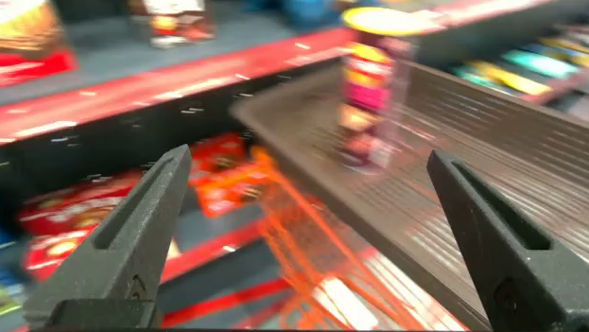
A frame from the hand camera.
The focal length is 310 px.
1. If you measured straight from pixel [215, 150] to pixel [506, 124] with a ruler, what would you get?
Approx. 58 centimeters
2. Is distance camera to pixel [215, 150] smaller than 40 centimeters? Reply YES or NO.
NO
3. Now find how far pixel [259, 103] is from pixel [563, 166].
Approx. 47 centimeters
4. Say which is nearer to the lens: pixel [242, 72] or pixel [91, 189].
Pixel [242, 72]
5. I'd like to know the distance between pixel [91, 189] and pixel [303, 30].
Approx. 54 centimeters
